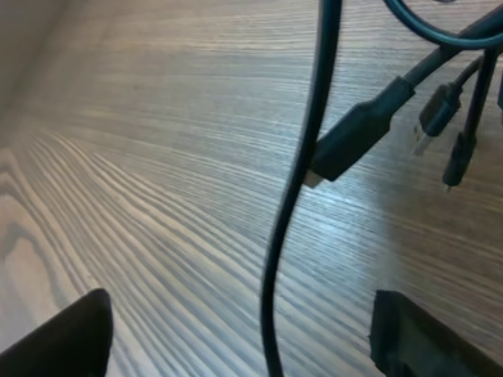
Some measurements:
<question>Left or right: where is the small plug @ (x=465, y=140) relative to the jaws?</question>
<answer>right</answer>
<question>In the direction the fingers point, how far is the small plug @ (x=465, y=140) ahead of the jaws? Give it in mm. Roughly is fine. Number only.</question>
<answer>93</answer>
<question>Gripper-frame vertical error to the small plug @ (x=465, y=140)? Give it in mm. Roughly is fine. Number only. Use signs: + is up.</question>
<answer>4</answer>
